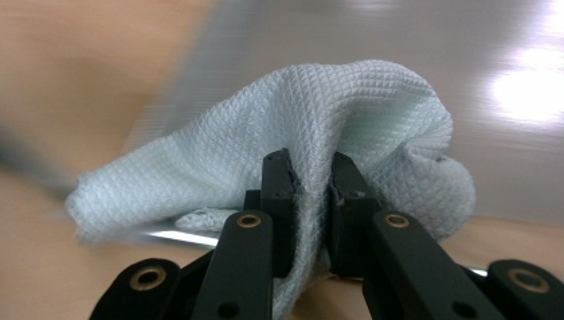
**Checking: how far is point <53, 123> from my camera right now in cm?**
Estimated at 15.4 centimetres.

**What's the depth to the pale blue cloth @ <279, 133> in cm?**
9.0 centimetres or so.

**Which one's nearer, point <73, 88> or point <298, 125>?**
point <298, 125>

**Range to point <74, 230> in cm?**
It's roughly 12.0 centimetres from the lens.

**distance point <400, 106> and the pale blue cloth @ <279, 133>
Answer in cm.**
approx 3.9 centimetres

